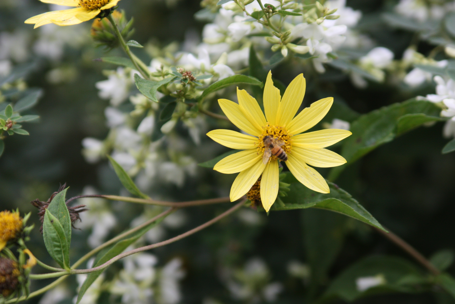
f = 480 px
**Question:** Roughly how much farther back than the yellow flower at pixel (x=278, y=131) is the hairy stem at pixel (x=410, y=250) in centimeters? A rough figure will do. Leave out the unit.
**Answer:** 4

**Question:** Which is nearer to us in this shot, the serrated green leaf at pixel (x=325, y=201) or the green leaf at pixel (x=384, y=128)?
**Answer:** serrated green leaf

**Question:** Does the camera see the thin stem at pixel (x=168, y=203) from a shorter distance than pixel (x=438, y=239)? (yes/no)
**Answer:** Yes

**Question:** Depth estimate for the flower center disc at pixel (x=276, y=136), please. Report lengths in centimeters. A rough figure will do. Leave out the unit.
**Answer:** 19

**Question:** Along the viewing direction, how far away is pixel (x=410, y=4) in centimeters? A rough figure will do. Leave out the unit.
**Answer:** 28

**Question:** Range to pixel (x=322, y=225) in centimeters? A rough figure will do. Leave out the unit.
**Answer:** 27

